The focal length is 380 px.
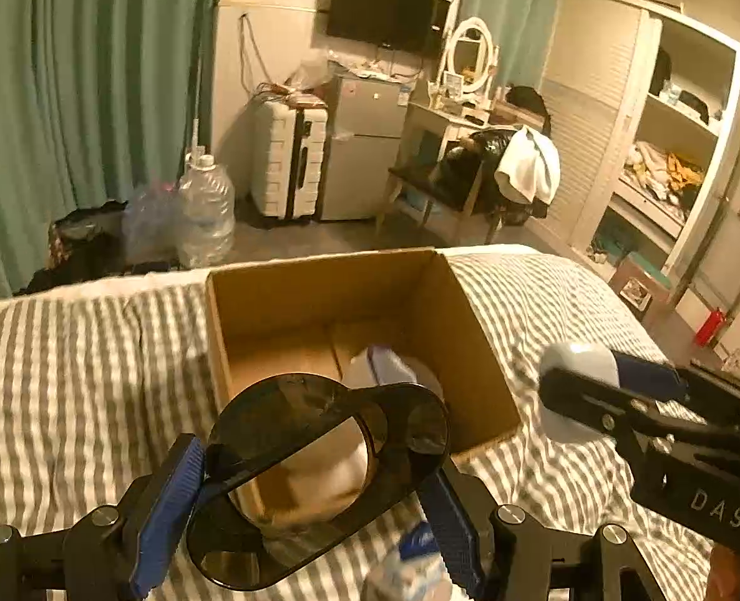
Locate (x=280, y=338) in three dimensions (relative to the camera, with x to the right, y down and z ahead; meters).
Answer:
(-0.089, 0.037, 0.374)

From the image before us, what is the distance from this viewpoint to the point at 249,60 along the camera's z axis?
163.4 centimetres

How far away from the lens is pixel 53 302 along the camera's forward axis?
0.335 m

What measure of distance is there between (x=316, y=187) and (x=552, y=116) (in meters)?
1.904

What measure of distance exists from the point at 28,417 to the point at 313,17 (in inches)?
83.77

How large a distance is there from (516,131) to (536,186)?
0.809 feet

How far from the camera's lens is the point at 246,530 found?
9.7cm

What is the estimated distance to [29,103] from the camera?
1.013m

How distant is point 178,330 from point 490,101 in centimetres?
254.7

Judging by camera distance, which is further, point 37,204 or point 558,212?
point 558,212

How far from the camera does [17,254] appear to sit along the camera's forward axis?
102.3 cm

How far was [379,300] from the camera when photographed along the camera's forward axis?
398 millimetres

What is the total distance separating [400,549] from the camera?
26.6cm

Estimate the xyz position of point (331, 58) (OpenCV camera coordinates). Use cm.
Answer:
(-15.6, -134.3, 181.5)

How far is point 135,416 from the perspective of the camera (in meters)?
0.286

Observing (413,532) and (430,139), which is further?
(430,139)

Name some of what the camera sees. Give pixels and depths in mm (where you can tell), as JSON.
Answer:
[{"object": "cluttered desk chair", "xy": [495, 176], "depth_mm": 1307}, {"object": "open cardboard box", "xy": [435, 325], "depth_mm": 378}, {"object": "bed stand water jugs", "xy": [203, 208]}, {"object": "grey-striped bedspread", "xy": [28, 414], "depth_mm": 213}, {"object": "white suitcase", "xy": [289, 158], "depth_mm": 1686}, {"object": "small fridge", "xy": [364, 144], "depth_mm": 1847}]

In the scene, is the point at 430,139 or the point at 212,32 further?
the point at 430,139
